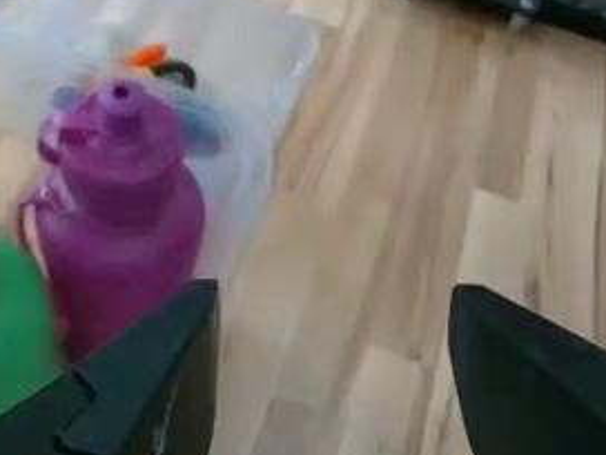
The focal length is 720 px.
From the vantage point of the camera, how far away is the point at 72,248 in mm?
287

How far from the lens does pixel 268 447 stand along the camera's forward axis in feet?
1.294

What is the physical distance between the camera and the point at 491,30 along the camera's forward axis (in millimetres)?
612

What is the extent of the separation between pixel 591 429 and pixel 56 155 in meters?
0.229

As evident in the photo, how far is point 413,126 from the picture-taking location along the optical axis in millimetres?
538

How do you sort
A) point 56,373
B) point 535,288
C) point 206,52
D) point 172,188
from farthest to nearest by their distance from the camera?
point 206,52, point 535,288, point 56,373, point 172,188

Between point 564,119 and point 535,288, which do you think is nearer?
point 535,288

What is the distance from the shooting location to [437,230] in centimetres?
49.1

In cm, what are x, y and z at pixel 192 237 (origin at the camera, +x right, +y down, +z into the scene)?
(-4.7, 0.4, 30.2)

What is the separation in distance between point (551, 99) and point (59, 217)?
427mm

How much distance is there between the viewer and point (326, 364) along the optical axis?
42.6cm

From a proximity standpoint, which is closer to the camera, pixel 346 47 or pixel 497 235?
pixel 497 235

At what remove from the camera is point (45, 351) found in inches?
11.41

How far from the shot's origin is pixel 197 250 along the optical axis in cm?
30.8

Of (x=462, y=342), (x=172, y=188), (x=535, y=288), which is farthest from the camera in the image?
(x=535, y=288)

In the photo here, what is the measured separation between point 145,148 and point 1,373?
0.323 ft

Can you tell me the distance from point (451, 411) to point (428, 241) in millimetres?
114

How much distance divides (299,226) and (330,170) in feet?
0.173

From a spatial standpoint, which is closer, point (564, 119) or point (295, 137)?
point (295, 137)

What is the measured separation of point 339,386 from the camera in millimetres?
420

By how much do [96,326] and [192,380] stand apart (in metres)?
0.247

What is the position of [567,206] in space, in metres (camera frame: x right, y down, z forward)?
(0.187, -0.016, 0.521)

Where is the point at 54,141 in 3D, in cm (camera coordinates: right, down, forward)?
(-9.2, -3.2, 26.1)
